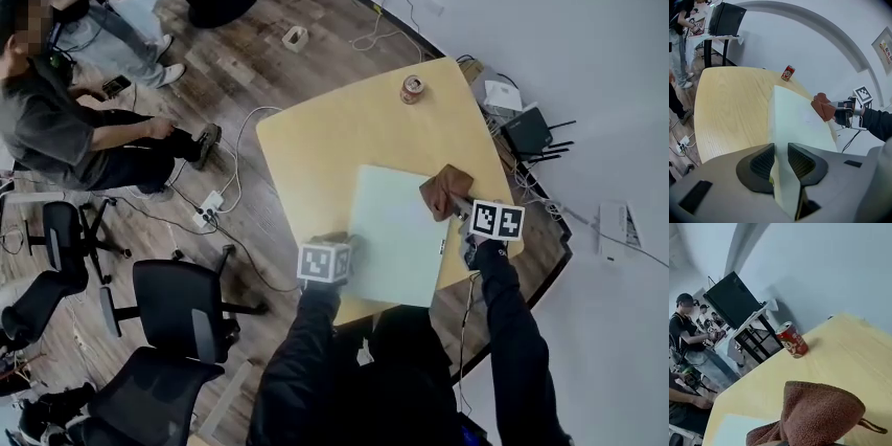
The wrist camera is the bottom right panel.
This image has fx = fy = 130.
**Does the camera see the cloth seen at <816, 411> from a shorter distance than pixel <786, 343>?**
Yes.

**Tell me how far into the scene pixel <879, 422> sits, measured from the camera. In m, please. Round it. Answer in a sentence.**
The camera sees pixel <879, 422> at a depth of 0.11 meters.

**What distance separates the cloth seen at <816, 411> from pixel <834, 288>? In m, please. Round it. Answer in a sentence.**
The actual distance between the cloth seen at <816, 411> and pixel <834, 288> is close to 1.01 meters.

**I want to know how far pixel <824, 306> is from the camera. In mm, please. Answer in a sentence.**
The depth of pixel <824, 306> is 1161 millimeters.

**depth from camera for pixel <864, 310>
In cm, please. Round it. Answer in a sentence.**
The camera is separated from pixel <864, 310> by 82 centimeters.

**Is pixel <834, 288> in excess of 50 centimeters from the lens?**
Yes.

